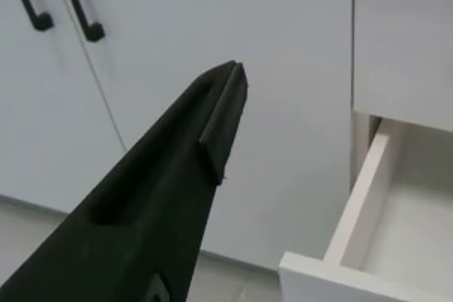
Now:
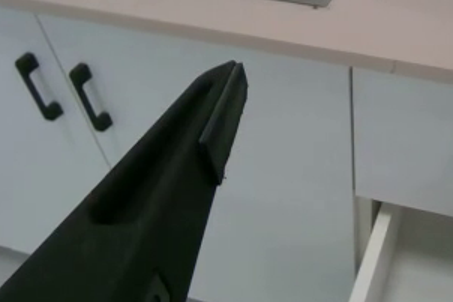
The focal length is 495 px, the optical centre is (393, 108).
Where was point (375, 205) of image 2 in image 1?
[374, 122]
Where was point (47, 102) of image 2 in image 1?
[38, 12]
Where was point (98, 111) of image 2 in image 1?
[90, 21]
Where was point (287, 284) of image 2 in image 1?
[280, 220]
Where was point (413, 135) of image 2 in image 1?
[416, 33]
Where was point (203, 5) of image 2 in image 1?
out of view
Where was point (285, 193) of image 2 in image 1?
[282, 109]
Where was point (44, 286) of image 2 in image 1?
on the gripper
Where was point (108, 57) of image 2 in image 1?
out of view
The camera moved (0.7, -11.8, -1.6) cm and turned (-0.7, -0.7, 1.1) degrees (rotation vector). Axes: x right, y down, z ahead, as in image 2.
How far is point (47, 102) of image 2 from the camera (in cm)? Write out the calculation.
In image 1: (38, 12)
Lens distortion: small
Without the rotation = (38, 12) rotated by (0.7, 0.7, -1.1) degrees = (44, 13)
Parallax in y = 13 − 102 = -89 px
Pixels from centre = 13 − 108 = -95 px
Depth = (focal length × move down − pixels from centre × move ahead) / parallax = (495 × (-11.8) − (-95) × (-1.6)) / (-89) = (-5841 − 152) / (-89) = -5993 / (-89) = 67.3 cm
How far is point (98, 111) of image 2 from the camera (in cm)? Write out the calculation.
In image 1: (90, 21)
Lens distortion: small
Without the rotation = (90, 21) rotated by (0.7, 0.7, -1.1) degrees = (96, 21)
Parallax in y = 21 − 111 = -90 px
Pixels from centre = 21 − 108 = -87 px
Depth = (focal length × move down − pixels from centre × move ahead) / parallax = (495 × (-11.8) − (-87) × (-1.6)) / (-90) = (-5841 − 139.2) / (-90) = -5980.2 / (-90) = 66.4 cm
